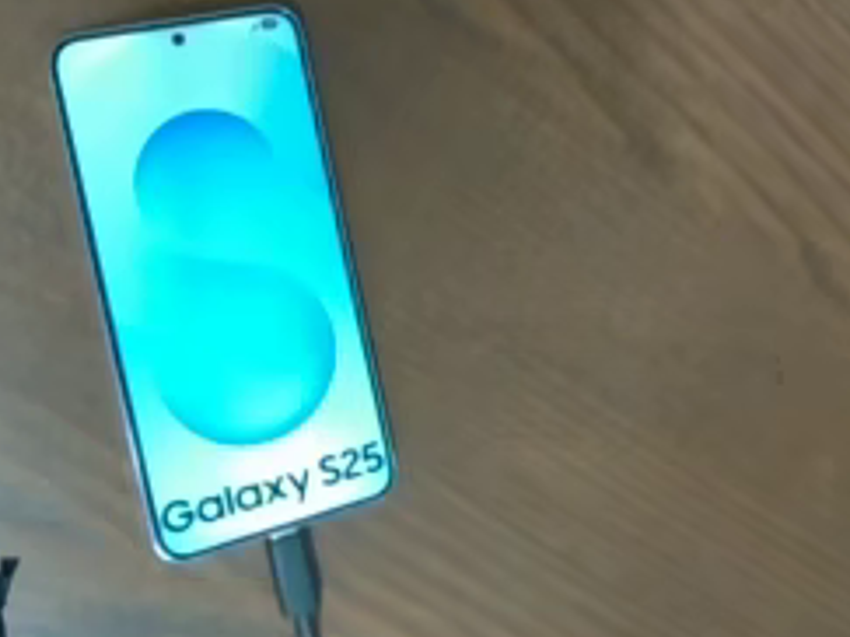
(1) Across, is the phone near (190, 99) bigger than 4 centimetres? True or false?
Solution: true
